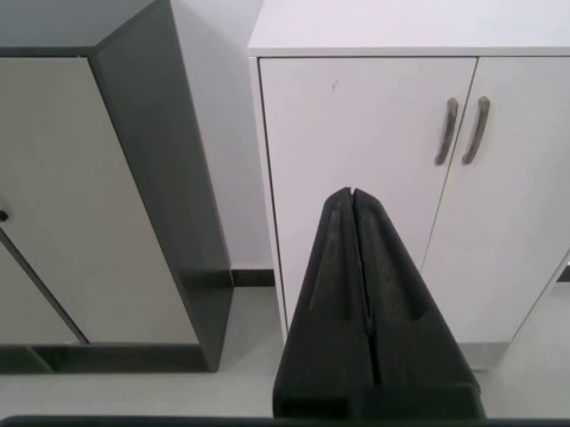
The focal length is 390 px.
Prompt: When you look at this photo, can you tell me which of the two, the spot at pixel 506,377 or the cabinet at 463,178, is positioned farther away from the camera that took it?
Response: The spot at pixel 506,377.

